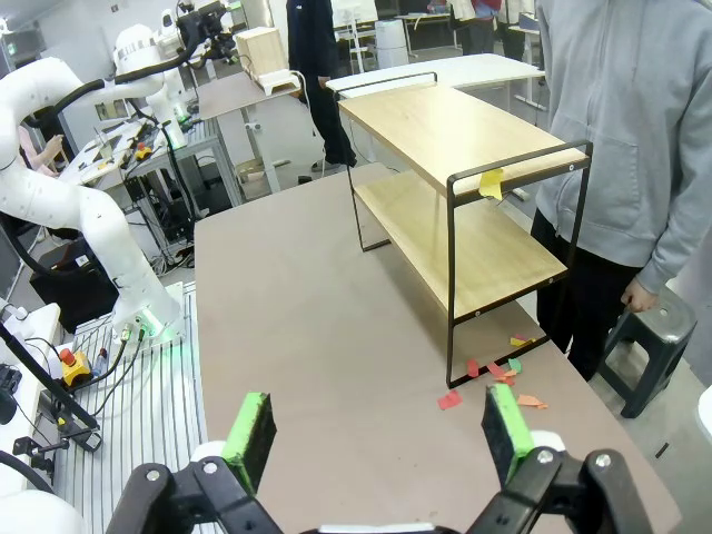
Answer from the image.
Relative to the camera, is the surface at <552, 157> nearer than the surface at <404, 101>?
Yes.
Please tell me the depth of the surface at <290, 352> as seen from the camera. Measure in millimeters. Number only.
715
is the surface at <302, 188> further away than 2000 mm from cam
No.
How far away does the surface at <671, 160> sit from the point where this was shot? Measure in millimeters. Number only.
498
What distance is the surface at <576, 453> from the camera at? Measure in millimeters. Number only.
474
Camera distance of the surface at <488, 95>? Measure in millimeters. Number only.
2636
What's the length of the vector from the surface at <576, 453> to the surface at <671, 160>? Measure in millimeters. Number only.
492
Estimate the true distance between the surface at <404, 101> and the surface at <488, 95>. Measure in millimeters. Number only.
2442
